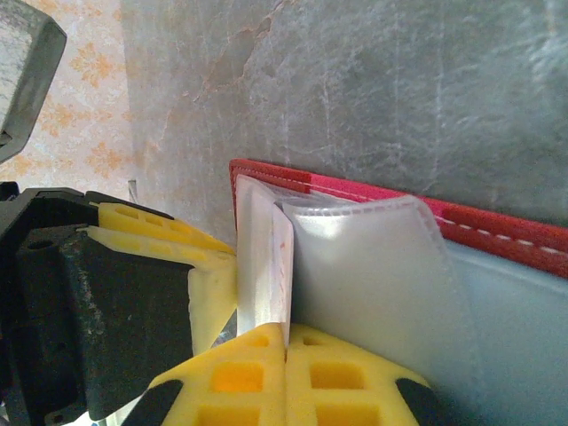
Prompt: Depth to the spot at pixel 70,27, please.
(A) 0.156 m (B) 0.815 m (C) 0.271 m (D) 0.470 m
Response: D

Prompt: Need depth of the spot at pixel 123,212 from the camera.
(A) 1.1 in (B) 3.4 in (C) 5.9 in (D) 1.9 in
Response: C

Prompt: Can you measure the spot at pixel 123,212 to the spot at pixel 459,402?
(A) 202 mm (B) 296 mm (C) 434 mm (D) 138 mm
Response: D

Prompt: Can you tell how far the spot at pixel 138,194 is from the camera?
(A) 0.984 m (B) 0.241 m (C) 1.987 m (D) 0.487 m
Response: D

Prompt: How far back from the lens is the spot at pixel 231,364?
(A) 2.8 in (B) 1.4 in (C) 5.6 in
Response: A

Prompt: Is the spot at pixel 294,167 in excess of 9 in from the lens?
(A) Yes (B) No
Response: B

